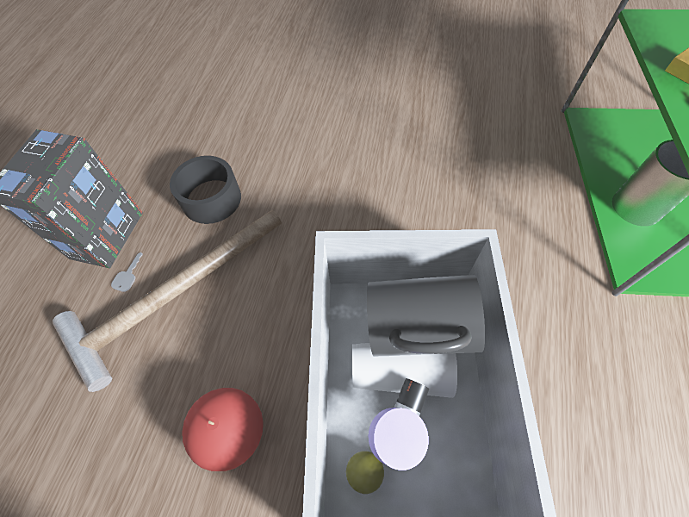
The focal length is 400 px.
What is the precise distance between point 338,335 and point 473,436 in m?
0.193

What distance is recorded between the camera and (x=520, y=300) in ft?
1.757

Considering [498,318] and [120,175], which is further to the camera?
[120,175]

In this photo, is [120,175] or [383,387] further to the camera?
[120,175]

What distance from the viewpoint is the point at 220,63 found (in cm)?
79.3

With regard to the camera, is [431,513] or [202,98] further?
[202,98]

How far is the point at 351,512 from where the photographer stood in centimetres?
42.2

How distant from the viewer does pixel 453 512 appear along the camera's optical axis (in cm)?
42.0

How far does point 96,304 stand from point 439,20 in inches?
32.60

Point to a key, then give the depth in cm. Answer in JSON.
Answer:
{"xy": [126, 277], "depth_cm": 56.4}

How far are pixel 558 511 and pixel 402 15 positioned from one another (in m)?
0.896

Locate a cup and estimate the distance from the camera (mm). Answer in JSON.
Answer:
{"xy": [402, 369], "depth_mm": 432}

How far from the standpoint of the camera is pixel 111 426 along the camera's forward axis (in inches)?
18.58

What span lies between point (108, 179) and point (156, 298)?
0.563 ft

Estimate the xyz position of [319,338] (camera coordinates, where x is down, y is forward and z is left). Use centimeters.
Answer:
(7.7, 39.3, 2.4)

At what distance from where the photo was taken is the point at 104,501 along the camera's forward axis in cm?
43.6

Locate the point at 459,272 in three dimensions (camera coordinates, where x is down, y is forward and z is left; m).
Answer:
(0.018, 0.520, -0.148)

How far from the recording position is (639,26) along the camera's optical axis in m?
0.533

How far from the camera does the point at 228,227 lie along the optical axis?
0.603 meters

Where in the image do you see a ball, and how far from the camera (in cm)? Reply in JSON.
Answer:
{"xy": [364, 472], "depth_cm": 40.5}
